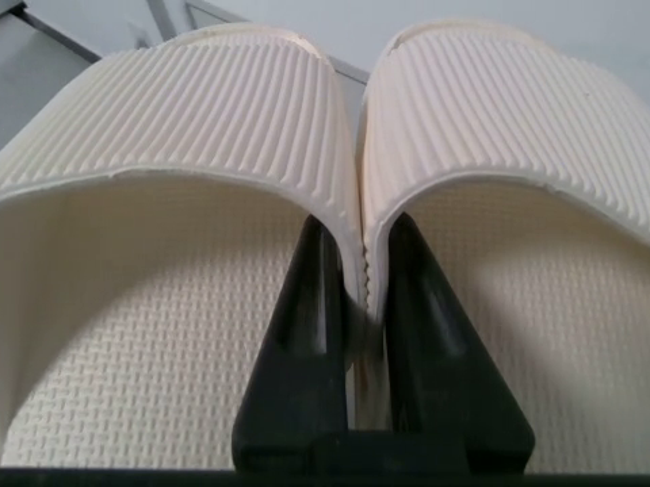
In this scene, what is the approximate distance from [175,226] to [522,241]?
0.111m

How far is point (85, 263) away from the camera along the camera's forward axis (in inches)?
5.19

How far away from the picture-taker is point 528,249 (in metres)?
0.139

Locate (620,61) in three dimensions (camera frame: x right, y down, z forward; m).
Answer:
(0.215, -0.133, 0.316)

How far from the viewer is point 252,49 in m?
0.150

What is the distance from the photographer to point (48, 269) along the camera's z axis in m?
0.128

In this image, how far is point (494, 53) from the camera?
13.9 centimetres

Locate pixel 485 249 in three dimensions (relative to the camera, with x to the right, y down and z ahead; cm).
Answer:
(5.1, 0.2, 14.0)

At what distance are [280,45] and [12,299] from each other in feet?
0.377

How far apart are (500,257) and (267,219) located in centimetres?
7.5

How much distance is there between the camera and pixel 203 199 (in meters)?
0.141

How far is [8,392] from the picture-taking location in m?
0.116

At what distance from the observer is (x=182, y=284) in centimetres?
13.3

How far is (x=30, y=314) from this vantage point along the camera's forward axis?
0.407 ft

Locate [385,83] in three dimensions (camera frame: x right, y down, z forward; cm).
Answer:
(1.9, -5.1, 14.0)
